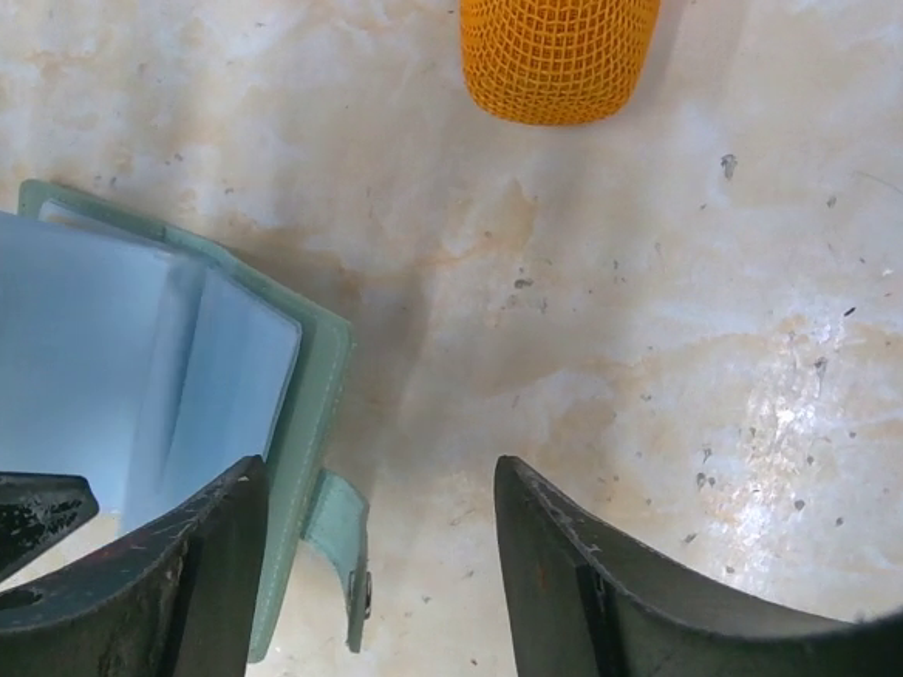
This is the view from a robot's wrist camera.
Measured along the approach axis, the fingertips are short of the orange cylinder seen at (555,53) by 6.1 cm.
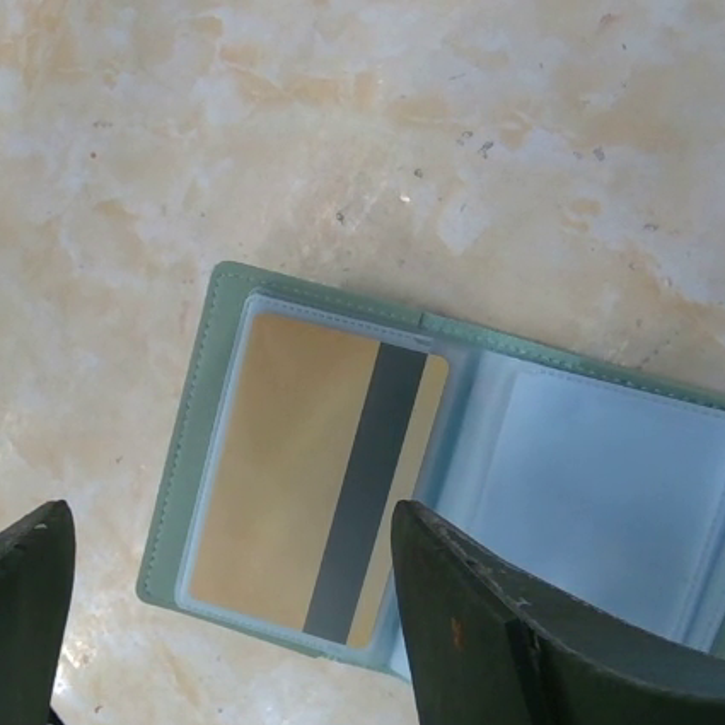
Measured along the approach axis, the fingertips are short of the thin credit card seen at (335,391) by 5.3 cm.
